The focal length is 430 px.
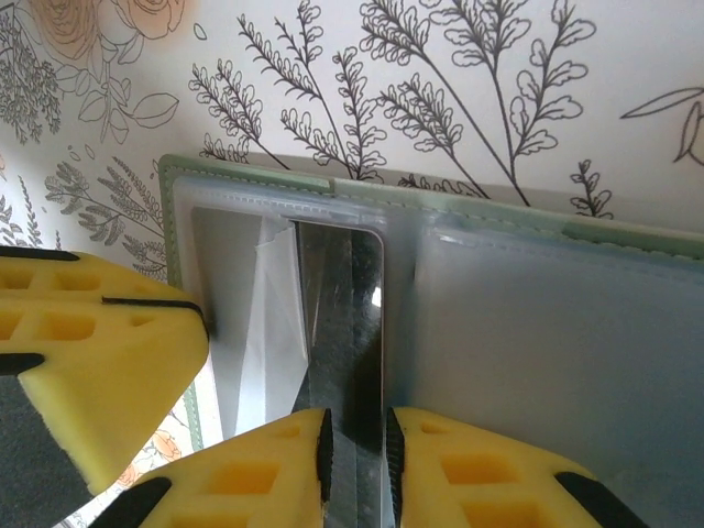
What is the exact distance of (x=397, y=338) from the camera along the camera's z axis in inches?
3.48

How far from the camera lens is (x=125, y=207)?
0.447ft

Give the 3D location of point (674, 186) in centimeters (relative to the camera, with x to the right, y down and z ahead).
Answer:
(4.6, -1.1, 6.1)

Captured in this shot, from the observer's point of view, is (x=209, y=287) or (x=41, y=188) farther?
(x=41, y=188)

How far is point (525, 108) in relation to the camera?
0.223ft

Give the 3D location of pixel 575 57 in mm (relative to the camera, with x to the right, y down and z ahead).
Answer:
(32, -30, 63)

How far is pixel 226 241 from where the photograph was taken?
0.361 ft

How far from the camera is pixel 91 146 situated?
137 millimetres

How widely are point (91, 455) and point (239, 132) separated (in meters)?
0.076

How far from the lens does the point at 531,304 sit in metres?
0.074

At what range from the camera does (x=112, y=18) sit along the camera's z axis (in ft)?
0.372

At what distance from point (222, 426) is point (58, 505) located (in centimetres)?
5.0

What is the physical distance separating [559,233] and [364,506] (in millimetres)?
81

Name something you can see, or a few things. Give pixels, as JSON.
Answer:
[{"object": "clear plastic pocket", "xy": [237, 309]}, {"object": "dark mirror-like credit card", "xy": [343, 331]}]

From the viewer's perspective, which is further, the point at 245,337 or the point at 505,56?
the point at 245,337

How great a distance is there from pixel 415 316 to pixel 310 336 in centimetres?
2.8

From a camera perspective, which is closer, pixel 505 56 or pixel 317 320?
pixel 505 56

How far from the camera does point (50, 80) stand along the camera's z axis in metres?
0.138
